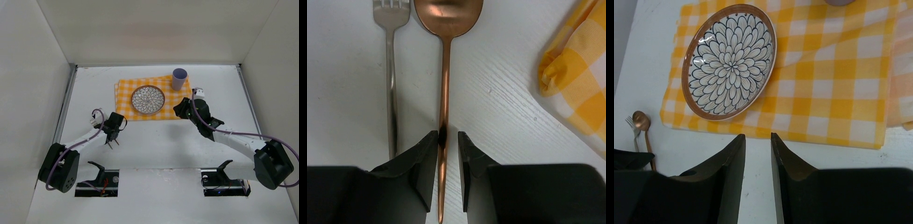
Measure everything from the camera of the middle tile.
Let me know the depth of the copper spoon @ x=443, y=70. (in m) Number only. 0.142
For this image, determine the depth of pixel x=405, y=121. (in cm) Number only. 14.9
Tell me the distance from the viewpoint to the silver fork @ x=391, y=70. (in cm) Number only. 14.0
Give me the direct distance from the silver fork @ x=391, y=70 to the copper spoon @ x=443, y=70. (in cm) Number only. 4.0
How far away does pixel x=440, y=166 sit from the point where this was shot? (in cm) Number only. 15.7
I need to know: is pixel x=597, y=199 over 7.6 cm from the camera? nope
